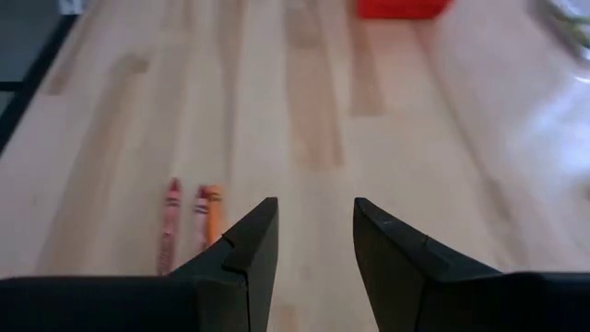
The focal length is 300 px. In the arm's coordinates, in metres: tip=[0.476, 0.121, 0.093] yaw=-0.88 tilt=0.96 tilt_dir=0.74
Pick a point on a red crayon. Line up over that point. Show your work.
Red crayon: at (172, 197)
Going straight down, the gripper lands at: (318, 278)
Offset right in the image ≈ -0.099 m
Offset up in the image ≈ 0.052 m
Image right, in the arm's axes = (cos(yaw), sin(yaw)) = (cos(-0.88), sin(-0.88)) = (0.637, -0.771)
Image up, in the arm's axes = (-sin(yaw), cos(yaw)) = (0.771, 0.637)
Move = offset right × image right + offset up × image up = -0.099 × (0.637, -0.771) + 0.052 × (0.771, 0.637) = (-0.023, 0.109) m
Goal = tip + move = (0.476, 0.121) + (-0.023, 0.109) = (0.453, 0.230) m
Distance to move = √((-0.023)² + 0.109²) = 0.111 m
Lined up before the move (within 0.02 m)? 0.111 ≥ 0.02, so no
